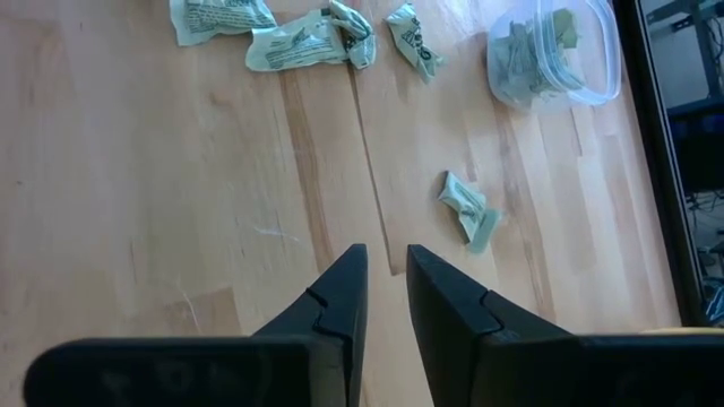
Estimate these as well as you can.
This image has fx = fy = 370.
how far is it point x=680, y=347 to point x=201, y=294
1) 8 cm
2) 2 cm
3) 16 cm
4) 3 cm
3
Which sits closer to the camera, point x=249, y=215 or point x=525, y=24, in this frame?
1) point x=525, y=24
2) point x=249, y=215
2
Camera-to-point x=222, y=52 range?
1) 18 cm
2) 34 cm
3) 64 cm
1
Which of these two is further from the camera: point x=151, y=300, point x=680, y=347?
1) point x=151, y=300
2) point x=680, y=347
1
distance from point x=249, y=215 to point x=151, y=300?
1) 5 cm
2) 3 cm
1
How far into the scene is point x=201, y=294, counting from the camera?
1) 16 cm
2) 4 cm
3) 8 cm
1
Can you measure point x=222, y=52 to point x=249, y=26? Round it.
2 cm
